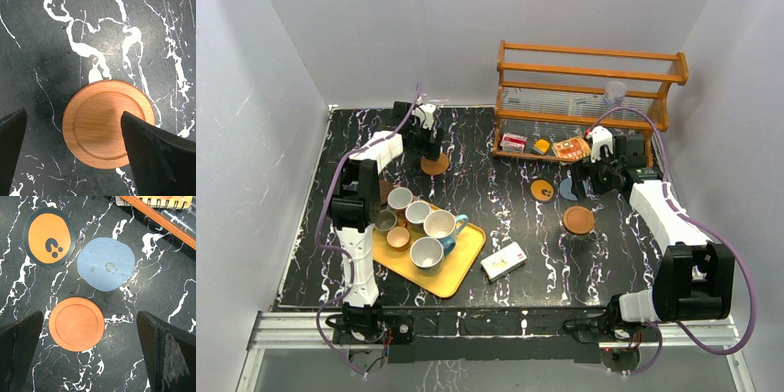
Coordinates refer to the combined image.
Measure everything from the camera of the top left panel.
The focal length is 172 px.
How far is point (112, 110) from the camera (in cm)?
16.3
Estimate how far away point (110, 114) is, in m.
0.164
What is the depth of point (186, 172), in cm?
6.0
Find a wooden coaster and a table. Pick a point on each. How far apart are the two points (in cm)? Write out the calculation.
Wooden coaster: at (108, 124), depth ~ 16.6 cm
Table: at (3, 51), depth ~ 16.0 cm
Gap across the image ~ 12.1 cm
Depth gap = 16.6 - 16.0 = 0.6 cm
Straight-line distance = sqrt(gap across the image**2 + depth gap**2) = sqrt(12.1**2 + 0.6**2) = 12.1 cm
